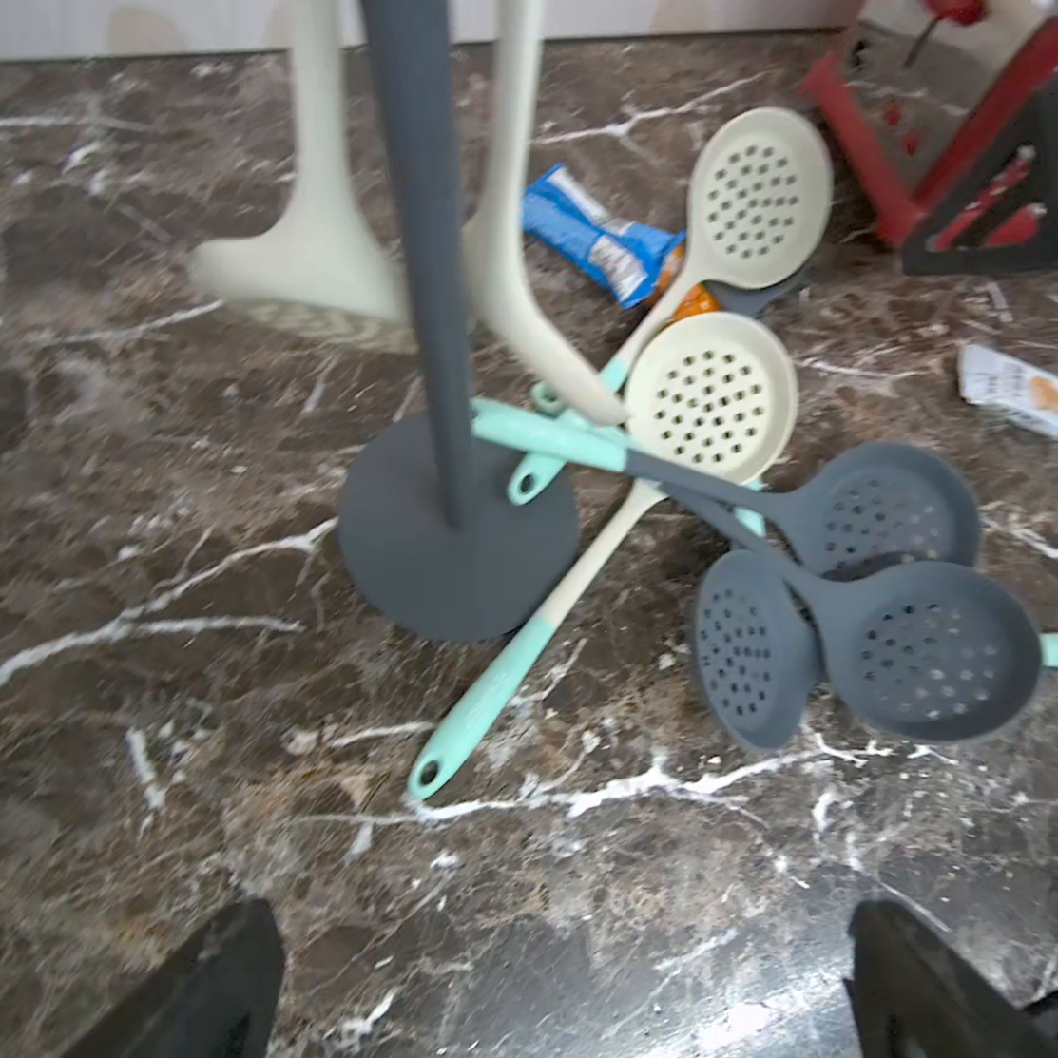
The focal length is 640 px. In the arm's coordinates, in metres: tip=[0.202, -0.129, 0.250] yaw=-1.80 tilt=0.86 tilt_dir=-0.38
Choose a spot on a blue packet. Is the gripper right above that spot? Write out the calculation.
Blue packet: at (621, 251)
Spot straight below the gripper: (479, 865)
Offset right in the image ~ 0.076 m
Offset up in the image ~ 0.355 m
Image right, in the arm's axes = (cos(yaw), sin(yaw)) = (cos(-1.80), sin(-1.80)) = (-0.227, -0.974)
Image up, in the arm's axes = (-sin(yaw), cos(yaw)) = (0.974, -0.227)
Move = offset right * image right + offset up * image up = 0.076 * (-0.227, -0.974) + 0.355 * (0.974, -0.227) = (0.329, -0.155) m
Target = tip + move = (0.202, -0.129) + (0.329, -0.155) = (0.531, -0.284) m
Length of the move = sqrt(0.329**2 + (-0.155)**2) = 0.364 m
Lined up (within 0.02 m)? 0.364 >= 0.02, so no
